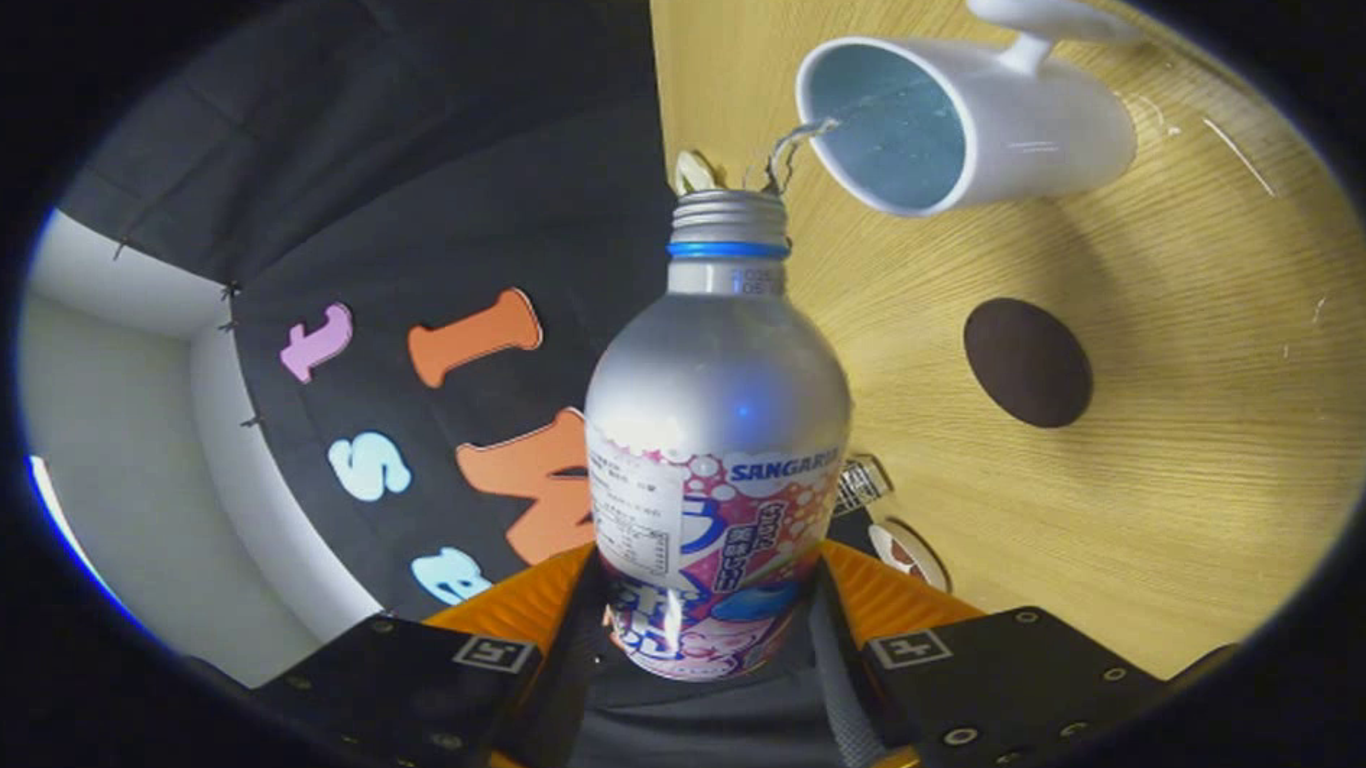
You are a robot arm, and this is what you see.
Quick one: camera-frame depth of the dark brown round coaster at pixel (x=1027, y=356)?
0.181m
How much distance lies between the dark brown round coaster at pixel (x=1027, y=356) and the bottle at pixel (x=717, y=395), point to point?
0.179m
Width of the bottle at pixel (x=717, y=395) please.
0.058m
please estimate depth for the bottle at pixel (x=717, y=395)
0.091m
